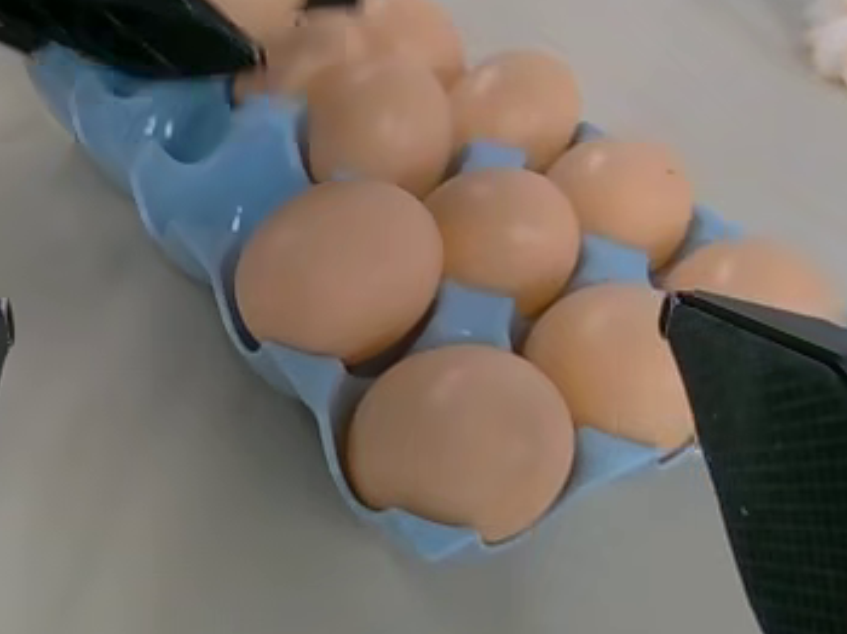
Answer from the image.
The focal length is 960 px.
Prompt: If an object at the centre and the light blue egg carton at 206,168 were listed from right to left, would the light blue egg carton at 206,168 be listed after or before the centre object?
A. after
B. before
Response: A.

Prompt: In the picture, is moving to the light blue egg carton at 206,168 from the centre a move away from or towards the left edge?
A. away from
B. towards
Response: B.

